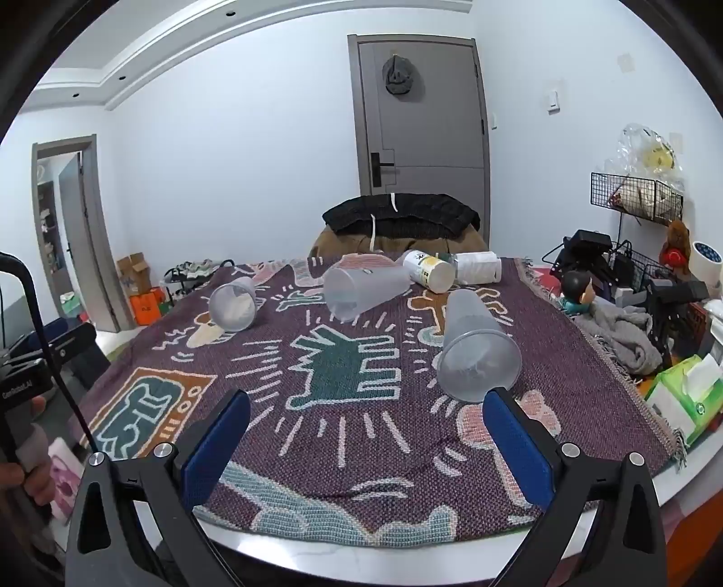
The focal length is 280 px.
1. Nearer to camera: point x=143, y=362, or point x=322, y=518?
point x=322, y=518
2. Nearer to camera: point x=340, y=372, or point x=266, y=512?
point x=266, y=512
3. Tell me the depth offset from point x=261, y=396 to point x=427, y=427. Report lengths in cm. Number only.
-5.4
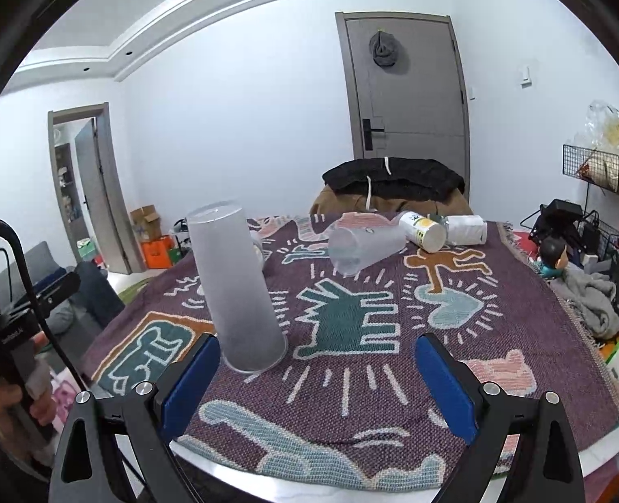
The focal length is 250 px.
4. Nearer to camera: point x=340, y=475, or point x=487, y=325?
point x=340, y=475
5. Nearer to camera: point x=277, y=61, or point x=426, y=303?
point x=426, y=303
